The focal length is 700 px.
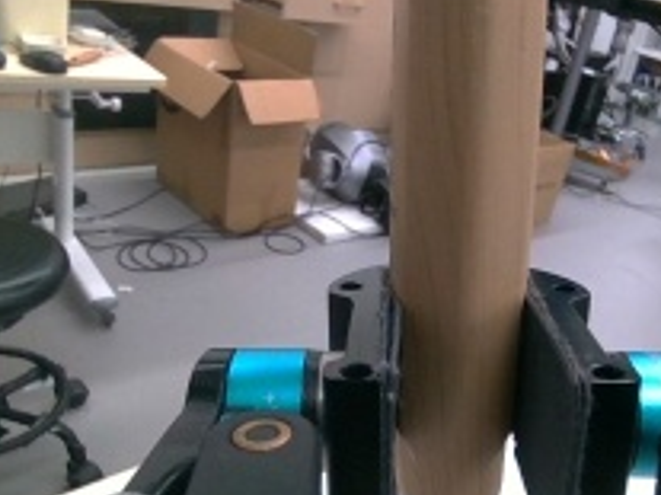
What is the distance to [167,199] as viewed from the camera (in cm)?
256.5

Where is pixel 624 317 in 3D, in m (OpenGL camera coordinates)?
(1.001, -0.239, -2.275)

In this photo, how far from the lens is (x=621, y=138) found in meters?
4.23

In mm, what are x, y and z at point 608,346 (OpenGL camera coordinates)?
(870, -309, -2090)

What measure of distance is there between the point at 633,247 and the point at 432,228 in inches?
121.62

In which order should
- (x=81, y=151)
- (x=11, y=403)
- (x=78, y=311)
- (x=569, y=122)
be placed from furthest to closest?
(x=569, y=122) > (x=81, y=151) > (x=78, y=311) > (x=11, y=403)

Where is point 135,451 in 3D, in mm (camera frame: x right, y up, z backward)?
(-389, -413, -1404)

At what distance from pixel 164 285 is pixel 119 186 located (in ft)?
2.34

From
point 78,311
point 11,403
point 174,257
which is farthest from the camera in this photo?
point 174,257

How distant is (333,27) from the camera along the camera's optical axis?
9.252ft

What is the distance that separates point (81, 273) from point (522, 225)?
1.92 meters

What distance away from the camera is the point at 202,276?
6.927ft

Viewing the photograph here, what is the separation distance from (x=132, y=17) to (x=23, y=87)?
1.25 metres

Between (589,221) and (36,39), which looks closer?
(36,39)

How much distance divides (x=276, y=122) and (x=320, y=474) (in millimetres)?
2192

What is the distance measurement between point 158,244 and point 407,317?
222.0 cm

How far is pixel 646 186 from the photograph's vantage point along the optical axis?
3.78m

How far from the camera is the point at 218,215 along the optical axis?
2402 millimetres

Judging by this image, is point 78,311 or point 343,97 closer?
point 78,311

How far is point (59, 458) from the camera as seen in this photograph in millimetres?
1347

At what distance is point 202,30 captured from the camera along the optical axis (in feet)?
8.99

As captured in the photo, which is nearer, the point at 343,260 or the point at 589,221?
the point at 343,260

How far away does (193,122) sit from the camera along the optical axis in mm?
2403
